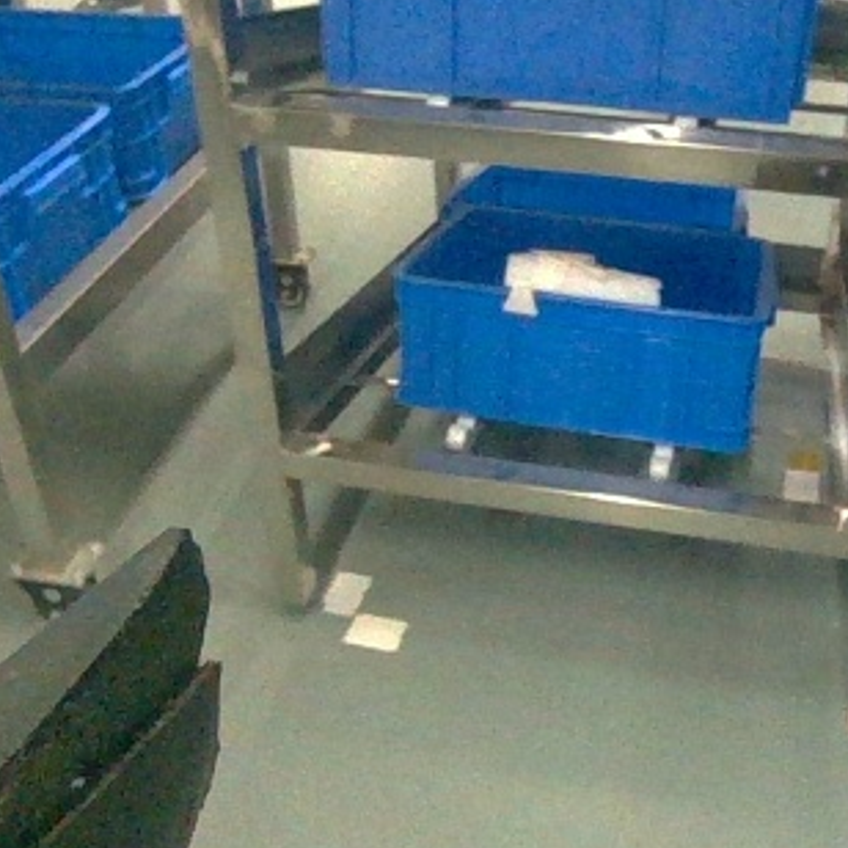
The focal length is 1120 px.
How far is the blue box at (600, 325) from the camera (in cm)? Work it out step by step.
Actual size ~ 40.9 cm
Endpoints: (396, 297), (759, 347)
Apparent size = sqrt((759 - 396)**2 + (347 - 297)**2) = 366 px
Depth = focal length * actual size / apparent size = 1120 * 40.9 / 366 = 125.2 cm
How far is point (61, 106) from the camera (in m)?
1.44
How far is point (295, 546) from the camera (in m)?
1.32
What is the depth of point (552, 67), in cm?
102.8
